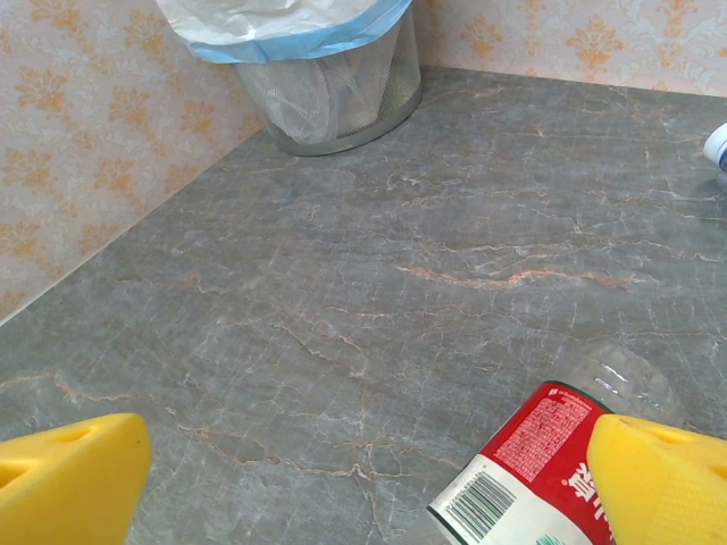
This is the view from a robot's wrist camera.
**Question:** Which direction, up or down in its own view, must the hand go to point right at the white label?
**Answer:** down

**Question:** What forward advance puts the fingertips level with the white label (mm)? Number only.
**Answer:** 58

**Question:** The white label, left or right of the fingertips, and how much (mm)? Number only. Positive means right.
**Answer:** 52

